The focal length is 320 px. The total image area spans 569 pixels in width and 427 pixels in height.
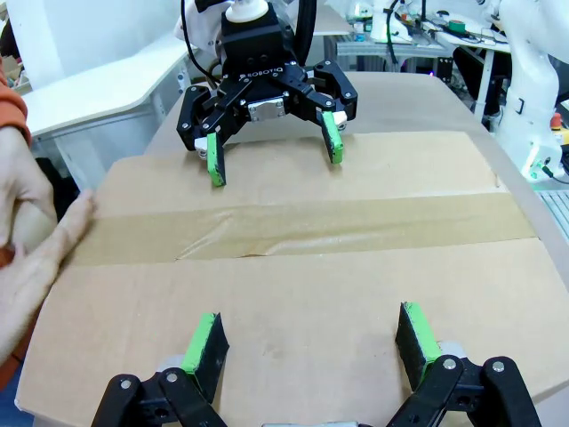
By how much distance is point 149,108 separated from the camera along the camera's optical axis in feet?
3.155

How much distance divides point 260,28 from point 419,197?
0.185 meters

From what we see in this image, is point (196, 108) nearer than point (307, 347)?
No

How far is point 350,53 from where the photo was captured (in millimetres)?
1336

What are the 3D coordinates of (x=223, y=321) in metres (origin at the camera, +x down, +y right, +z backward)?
(0.051, -0.030, -0.152)

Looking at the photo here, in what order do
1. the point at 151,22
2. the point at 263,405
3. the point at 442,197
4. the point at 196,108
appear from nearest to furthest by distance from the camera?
the point at 263,405
the point at 442,197
the point at 196,108
the point at 151,22

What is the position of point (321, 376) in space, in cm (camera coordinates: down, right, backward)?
(6.8, 1.6, -12.6)

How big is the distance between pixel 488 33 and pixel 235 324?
2.126 metres

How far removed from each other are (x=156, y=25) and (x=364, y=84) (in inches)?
88.71

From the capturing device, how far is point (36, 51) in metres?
1.119

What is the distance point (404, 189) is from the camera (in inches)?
8.75

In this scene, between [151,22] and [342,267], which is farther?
[151,22]

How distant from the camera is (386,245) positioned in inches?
7.32

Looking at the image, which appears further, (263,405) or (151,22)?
(151,22)

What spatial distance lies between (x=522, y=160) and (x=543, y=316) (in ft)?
1.904

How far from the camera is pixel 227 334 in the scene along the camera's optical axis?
0.477ft

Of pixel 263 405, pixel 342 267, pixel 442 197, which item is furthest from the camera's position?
pixel 442 197

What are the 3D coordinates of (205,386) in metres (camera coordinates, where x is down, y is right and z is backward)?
(0.061, -0.029, -0.104)

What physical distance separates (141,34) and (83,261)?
2.376 meters

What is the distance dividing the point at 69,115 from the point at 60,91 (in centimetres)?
40.2

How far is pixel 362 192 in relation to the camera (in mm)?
224

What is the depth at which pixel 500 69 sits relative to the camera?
1477 millimetres

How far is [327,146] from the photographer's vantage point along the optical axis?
0.246 meters
